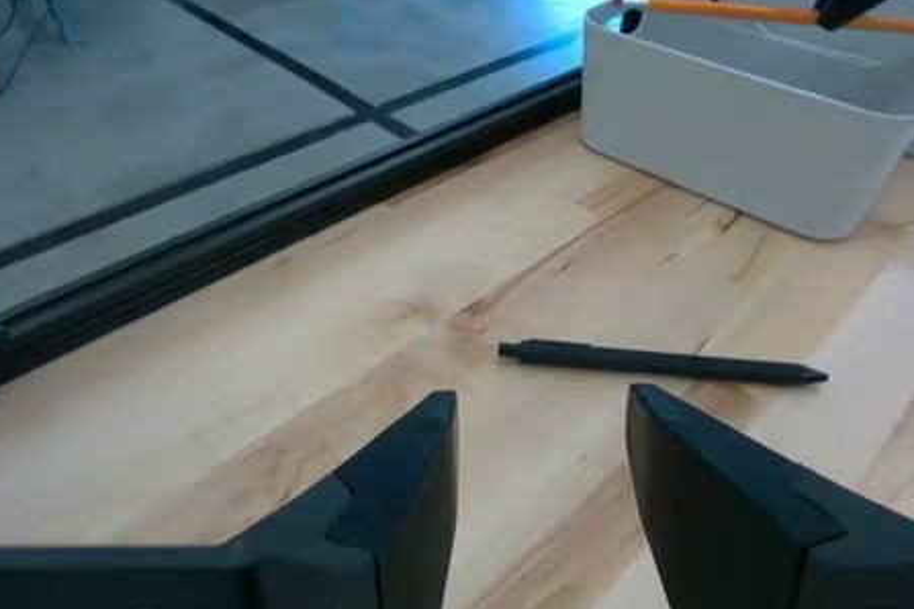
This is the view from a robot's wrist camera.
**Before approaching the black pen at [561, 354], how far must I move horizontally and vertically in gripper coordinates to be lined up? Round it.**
0.03 m right / 0.07 m down

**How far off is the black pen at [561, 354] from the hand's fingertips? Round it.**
0.18 m

